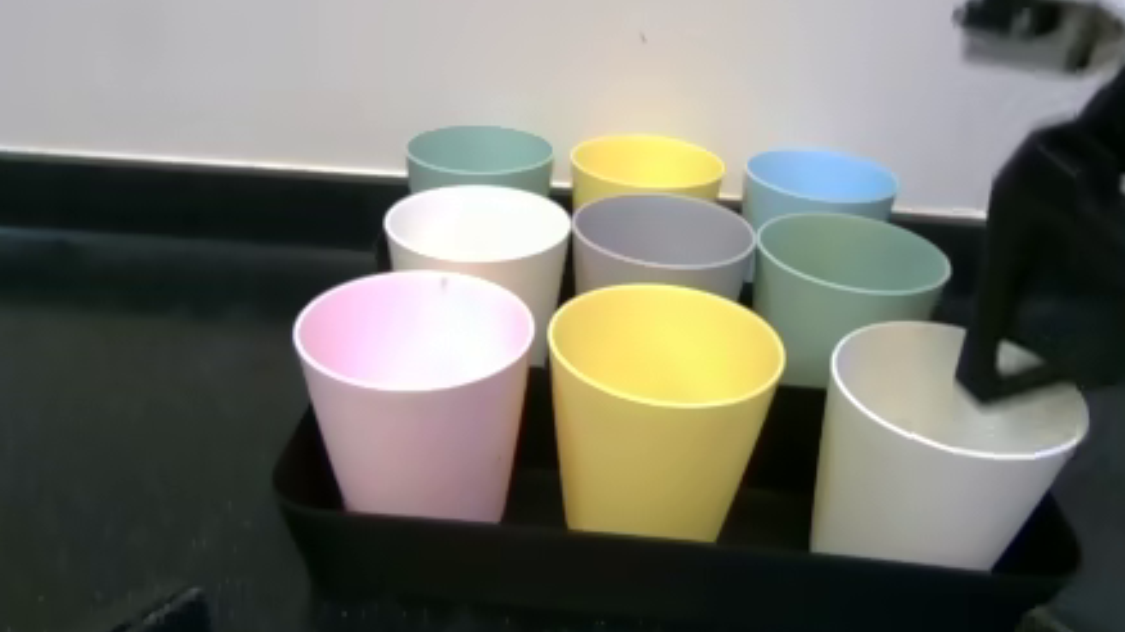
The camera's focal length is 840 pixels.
Tell me the distance from the camera to the black plastic tray. In mm, please.
Answer: 271 mm
Give me the width of the pink cup @ (417, 394), please. In mm, please.
Answer: 66 mm
Estimate the distance that separates the white cup @ (476, 235) and the pink cup @ (417, 394). In mm, please.
Answer: 143 mm
The white cup @ (476, 235) or the cream plastic cup @ (931, 450): which one is farther away from the camera?
Answer: the white cup
